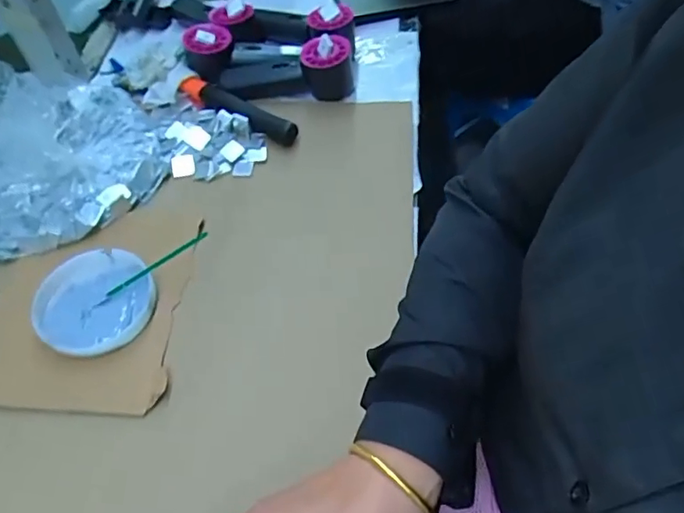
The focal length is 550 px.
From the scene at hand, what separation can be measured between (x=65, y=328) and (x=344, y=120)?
1.192ft

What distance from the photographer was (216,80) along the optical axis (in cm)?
64.9

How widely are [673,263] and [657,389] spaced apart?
0.167ft

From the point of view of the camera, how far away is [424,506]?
29.5cm

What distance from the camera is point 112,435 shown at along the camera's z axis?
1.382 feet

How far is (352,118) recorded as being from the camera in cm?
63.4

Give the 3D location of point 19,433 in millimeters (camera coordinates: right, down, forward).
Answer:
(-246, 135, 418)

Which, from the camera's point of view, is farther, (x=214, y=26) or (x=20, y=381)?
(x=214, y=26)

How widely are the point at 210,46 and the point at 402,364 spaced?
0.465 m

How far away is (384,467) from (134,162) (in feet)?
1.364

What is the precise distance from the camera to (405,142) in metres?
0.642

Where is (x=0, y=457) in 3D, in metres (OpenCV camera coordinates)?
(-0.255, 0.149, 0.408)

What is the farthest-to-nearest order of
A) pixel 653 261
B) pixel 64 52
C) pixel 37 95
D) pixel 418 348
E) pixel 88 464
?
pixel 64 52
pixel 37 95
pixel 88 464
pixel 418 348
pixel 653 261

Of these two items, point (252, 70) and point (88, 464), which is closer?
point (88, 464)

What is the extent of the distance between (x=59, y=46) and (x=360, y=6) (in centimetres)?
41.9

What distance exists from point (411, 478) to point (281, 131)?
0.403 metres

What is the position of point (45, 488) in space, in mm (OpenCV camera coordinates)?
(-215, 168, 398)

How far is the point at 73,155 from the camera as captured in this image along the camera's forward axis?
0.565 meters

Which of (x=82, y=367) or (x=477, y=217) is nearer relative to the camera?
(x=477, y=217)

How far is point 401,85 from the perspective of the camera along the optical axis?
0.647 metres

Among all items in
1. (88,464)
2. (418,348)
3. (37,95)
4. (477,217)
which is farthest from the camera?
(37,95)

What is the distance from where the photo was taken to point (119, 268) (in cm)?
50.6

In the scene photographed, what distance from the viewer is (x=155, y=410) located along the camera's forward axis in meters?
0.434
